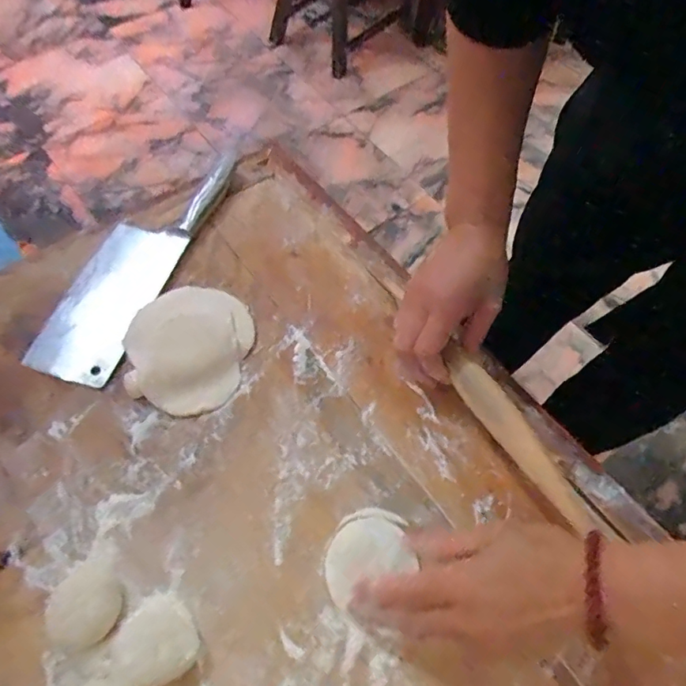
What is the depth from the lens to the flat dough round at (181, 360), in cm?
48.0
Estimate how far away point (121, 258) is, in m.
0.517
